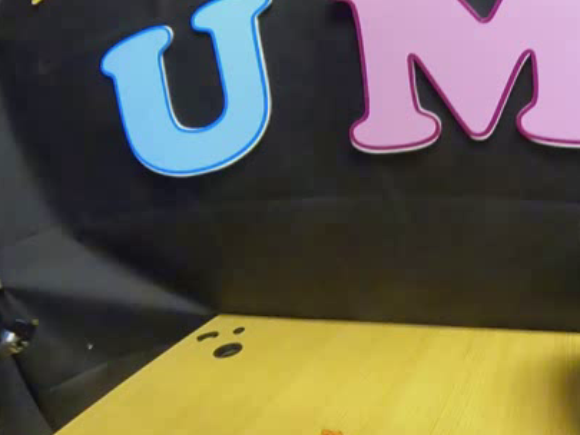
Measure the surface at (x=232, y=209) to the surface at (x=441, y=305), straight line. (in cm)

35.4

camera to the surface at (x=489, y=105) distance pls
(in cm)

48.0

What's the distance to the surface at (x=232, y=209) from the camera position? (in cm)

70.8

Range to the surface at (x=440, y=109)? (in cm)

51.2

For the surface at (x=441, y=305) and the surface at (x=216, y=226), which is farther from the camera?

surface at (x=216, y=226)

